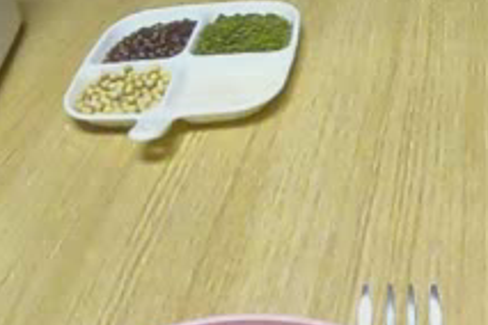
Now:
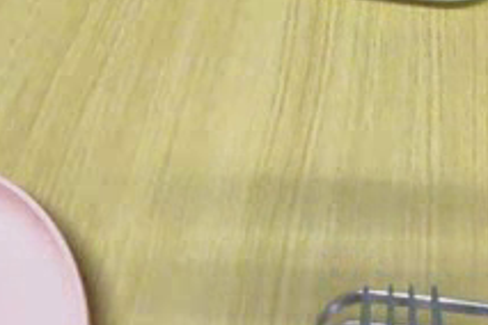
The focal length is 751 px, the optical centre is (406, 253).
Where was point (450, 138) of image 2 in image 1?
out of view
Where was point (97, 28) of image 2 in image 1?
[399, 180]
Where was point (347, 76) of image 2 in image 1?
out of view
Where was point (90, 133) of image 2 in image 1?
[429, 288]
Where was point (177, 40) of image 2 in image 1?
out of view
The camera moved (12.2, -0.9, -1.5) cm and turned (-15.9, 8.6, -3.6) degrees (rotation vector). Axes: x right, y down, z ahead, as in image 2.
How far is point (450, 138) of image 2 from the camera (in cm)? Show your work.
Same point in image 1: out of view, so can't triangulate
Estimated depth ~ 38.2 cm
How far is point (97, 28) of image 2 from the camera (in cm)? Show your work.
Same point in image 1: (399, 180)
Lens distortion: too large to triangulate
Estimated depth ~ 39.3 cm
